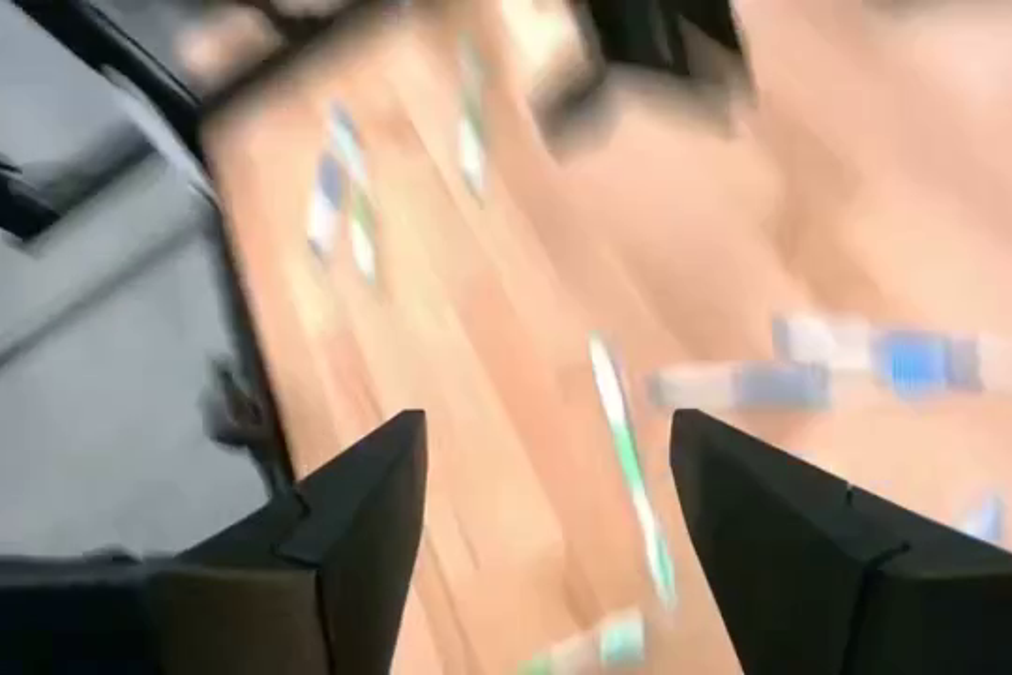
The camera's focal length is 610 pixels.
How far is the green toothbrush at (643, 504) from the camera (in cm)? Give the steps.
Physical size ≈ 19.5 cm
Opposite edges: (595, 337), (672, 605)
Size in pixels = sqrt((672 - 595)^2 + (605 - 337)^2) = 279 px
Depth = focal length * physical size / size in pixels = 610 * 19.5 / 279 = 42.6 cm
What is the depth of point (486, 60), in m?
0.632
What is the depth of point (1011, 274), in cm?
39.1
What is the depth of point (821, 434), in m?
0.395
